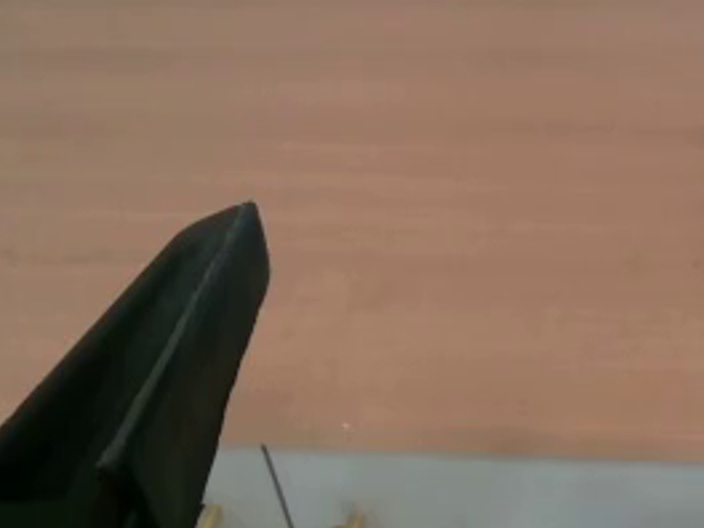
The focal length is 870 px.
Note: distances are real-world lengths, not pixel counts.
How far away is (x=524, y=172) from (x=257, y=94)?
0.705ft

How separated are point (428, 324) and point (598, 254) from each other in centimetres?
10.1

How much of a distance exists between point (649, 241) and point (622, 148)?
9.3 cm

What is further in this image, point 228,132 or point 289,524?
point 228,132

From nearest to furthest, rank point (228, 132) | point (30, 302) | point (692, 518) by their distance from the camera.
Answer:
point (692, 518), point (30, 302), point (228, 132)

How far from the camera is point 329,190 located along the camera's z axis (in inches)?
20.82

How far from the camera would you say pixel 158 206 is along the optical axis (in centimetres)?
54.2

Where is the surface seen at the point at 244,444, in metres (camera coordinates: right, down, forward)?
(-0.045, 0.078, 0.393)

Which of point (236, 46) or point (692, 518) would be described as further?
point (236, 46)

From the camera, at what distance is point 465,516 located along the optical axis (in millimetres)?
407

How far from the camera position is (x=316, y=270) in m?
0.473

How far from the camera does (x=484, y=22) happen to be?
0.684 m

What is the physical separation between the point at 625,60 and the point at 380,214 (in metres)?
0.241

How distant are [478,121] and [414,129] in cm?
4.2

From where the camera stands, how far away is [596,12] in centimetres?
67.5

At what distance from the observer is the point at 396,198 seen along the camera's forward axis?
51.4 cm

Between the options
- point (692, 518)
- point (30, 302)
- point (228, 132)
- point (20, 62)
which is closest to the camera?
point (692, 518)

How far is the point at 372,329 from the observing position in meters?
0.432

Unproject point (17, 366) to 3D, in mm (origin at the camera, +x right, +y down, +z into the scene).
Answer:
(-156, 49, 456)

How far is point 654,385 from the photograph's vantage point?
374 millimetres

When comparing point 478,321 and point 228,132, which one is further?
point 228,132

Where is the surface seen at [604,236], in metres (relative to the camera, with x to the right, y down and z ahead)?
(0.137, -0.016, 0.459)

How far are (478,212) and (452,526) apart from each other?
0.571 ft
